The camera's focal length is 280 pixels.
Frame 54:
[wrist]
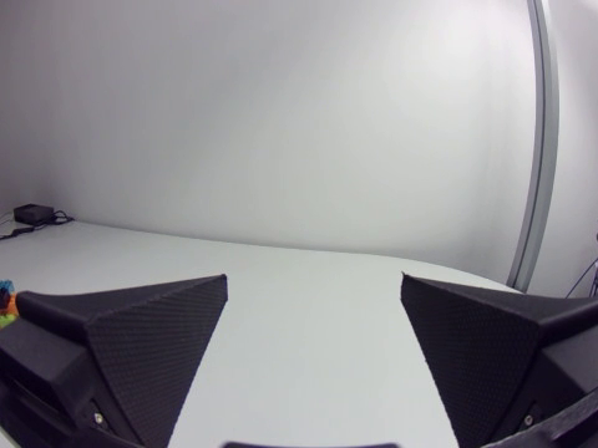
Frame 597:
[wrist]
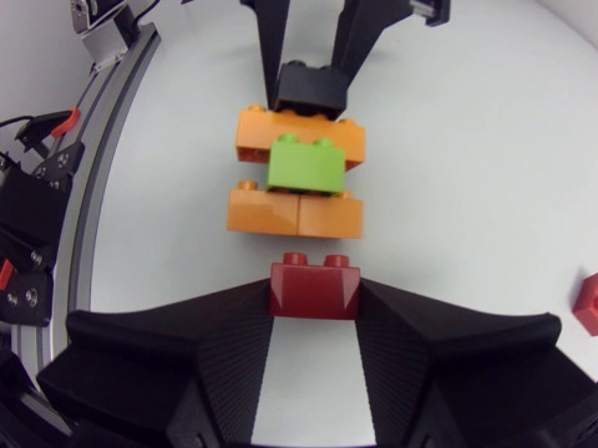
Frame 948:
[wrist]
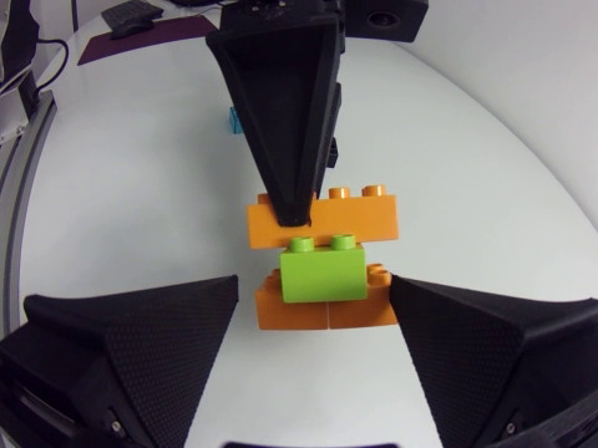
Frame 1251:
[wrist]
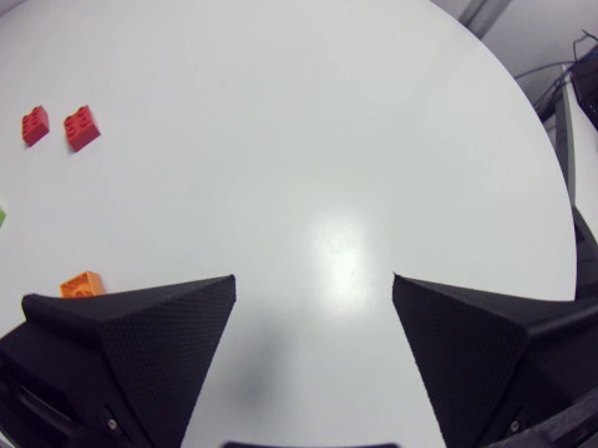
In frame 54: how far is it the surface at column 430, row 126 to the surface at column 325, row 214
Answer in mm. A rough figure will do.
397 mm
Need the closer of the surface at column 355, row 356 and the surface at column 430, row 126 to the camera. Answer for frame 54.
the surface at column 355, row 356
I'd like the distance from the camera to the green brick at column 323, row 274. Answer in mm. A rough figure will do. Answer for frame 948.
104 mm
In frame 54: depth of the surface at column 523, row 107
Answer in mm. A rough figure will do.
644 mm
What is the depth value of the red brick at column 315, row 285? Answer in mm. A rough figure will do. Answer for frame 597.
105 mm
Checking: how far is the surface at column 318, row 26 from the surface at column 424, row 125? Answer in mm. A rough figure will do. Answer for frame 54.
411 mm
